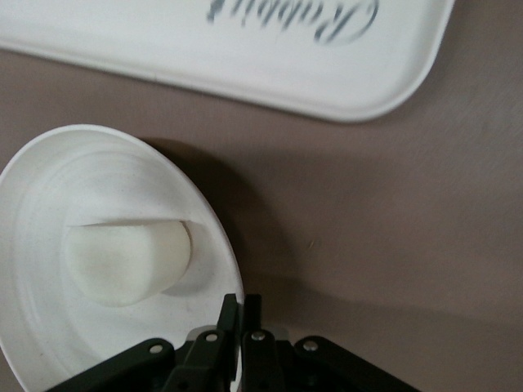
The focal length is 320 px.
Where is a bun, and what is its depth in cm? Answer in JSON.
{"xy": [126, 262], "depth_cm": 15.4}
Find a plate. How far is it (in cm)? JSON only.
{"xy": [49, 188], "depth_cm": 19.1}
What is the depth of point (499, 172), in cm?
14.3
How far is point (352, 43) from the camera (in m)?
0.149
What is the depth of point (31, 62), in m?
0.210
